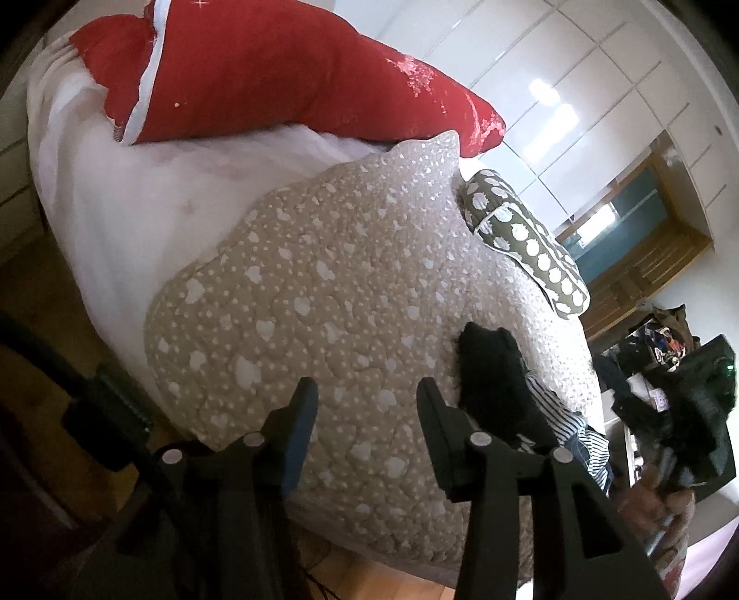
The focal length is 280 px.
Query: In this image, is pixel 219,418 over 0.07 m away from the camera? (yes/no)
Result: Yes.
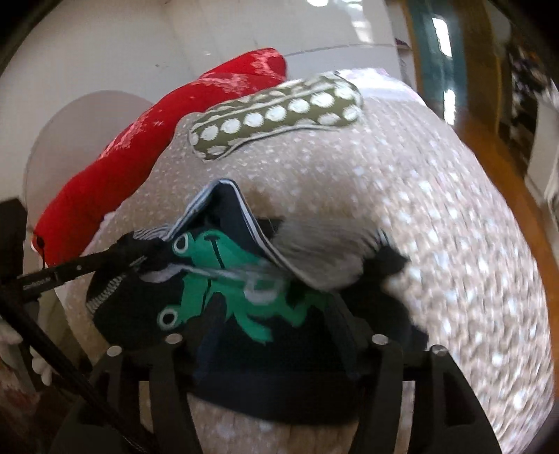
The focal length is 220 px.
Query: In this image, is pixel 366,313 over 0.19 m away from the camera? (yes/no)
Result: No.
